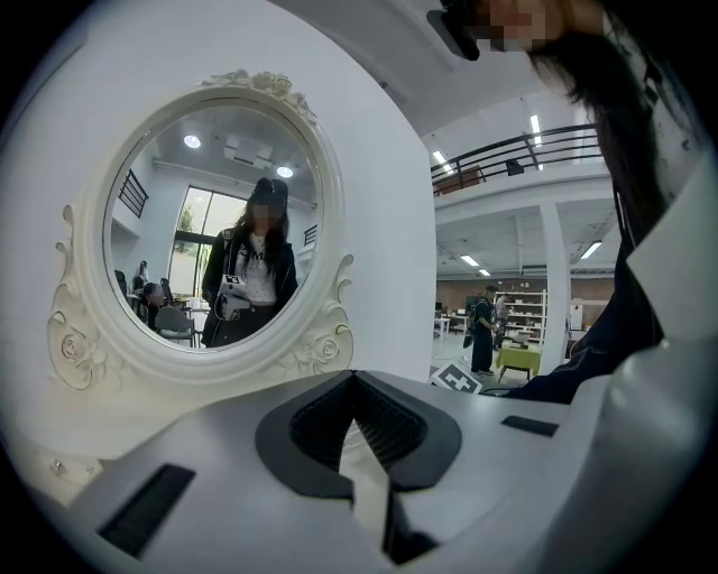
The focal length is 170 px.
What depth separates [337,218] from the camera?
0.377 meters

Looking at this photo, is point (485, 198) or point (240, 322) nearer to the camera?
point (240, 322)

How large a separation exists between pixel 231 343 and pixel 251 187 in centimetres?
31.5

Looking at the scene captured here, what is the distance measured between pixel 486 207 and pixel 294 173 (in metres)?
2.783

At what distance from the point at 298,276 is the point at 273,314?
96 millimetres

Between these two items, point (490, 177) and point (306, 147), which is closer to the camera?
point (306, 147)

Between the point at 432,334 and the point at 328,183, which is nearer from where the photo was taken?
the point at 328,183

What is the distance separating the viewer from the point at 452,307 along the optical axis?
489.6 centimetres

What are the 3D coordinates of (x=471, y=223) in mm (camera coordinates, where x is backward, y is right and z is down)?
(-2433, 1959, -1070)

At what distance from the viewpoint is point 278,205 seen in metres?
0.324

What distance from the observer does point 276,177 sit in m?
0.318

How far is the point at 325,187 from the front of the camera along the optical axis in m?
0.369

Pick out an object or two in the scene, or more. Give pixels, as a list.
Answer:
- mirror [214,225]
- person [485,326]

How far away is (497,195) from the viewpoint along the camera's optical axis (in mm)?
1817

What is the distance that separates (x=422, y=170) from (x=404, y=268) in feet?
2.013

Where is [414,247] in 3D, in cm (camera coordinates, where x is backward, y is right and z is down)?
(-65.2, 23.7, -16.0)

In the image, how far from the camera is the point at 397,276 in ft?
1.846

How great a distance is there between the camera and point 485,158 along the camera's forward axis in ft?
7.027
